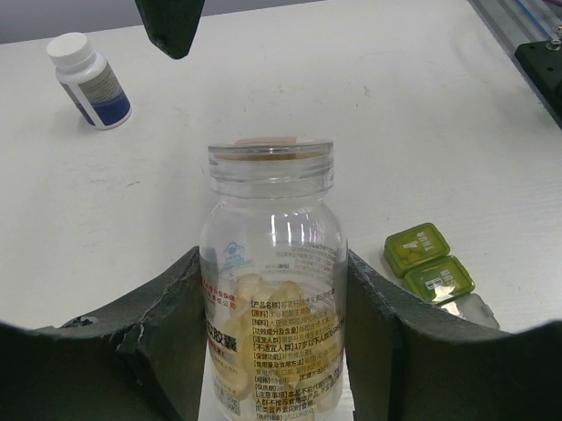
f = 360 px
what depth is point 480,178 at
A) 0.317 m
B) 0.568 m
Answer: A
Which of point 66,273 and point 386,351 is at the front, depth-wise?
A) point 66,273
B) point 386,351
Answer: B
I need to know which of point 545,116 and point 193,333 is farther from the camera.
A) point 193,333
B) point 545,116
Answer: B
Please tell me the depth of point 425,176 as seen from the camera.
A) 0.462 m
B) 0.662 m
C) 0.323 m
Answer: C
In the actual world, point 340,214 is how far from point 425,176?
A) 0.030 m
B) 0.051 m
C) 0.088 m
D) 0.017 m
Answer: C
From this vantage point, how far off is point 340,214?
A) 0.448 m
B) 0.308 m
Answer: B
